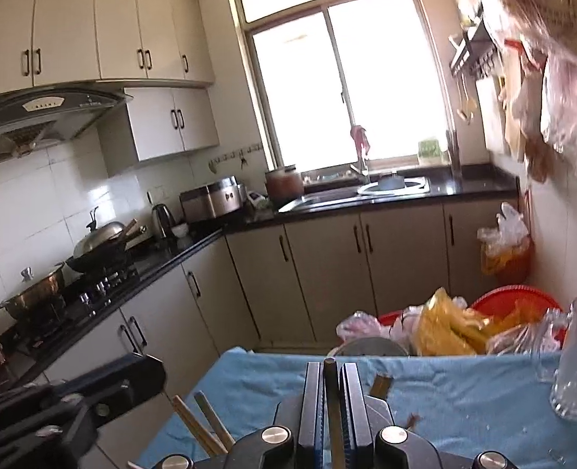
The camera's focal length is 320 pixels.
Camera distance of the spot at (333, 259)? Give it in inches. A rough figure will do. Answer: 58 in
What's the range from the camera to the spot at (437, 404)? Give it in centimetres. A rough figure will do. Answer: 36 cm
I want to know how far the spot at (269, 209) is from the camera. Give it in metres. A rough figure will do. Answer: 1.78 m
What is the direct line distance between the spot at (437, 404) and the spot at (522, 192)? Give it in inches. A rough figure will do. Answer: 41 in
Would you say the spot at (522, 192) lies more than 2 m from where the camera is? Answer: nope
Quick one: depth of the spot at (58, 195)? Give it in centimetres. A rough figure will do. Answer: 131 cm
